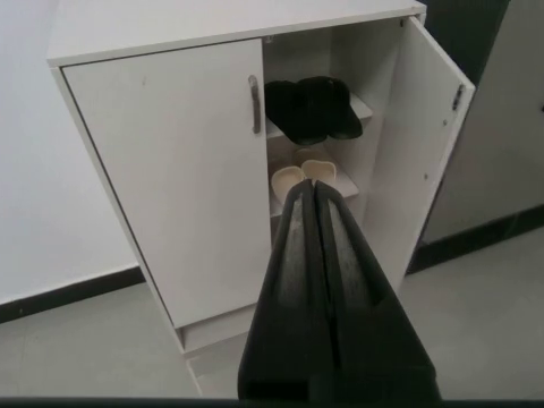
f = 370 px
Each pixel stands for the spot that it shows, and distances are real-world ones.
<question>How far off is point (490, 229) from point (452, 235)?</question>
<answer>About 0.193 m.</answer>
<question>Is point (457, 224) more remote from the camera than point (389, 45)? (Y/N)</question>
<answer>Y.</answer>
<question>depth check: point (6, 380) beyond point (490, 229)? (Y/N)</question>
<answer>N.</answer>
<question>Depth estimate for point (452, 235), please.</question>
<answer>About 1.113 m.</answer>
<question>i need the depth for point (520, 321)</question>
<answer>About 1.085 m.</answer>
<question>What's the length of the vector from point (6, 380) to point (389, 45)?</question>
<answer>About 1.196 m.</answer>
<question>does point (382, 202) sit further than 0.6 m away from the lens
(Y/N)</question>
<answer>Y.</answer>
